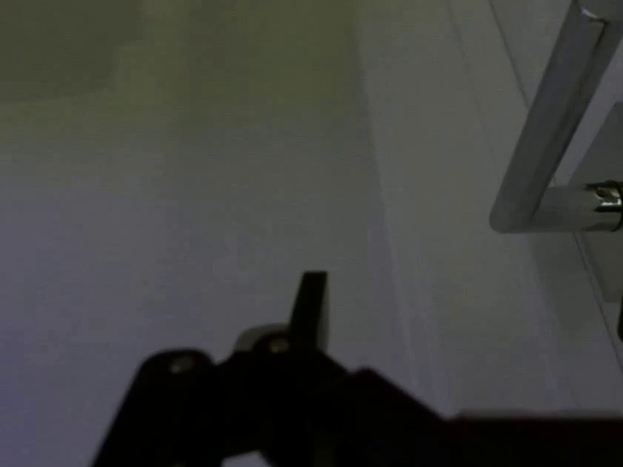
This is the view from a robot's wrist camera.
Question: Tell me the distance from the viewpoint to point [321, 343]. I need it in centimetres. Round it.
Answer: 13

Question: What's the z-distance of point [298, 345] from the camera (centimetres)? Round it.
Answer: 12

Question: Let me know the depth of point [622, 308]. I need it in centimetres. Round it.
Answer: 15

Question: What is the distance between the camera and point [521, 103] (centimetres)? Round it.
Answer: 34

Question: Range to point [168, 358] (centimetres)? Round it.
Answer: 11

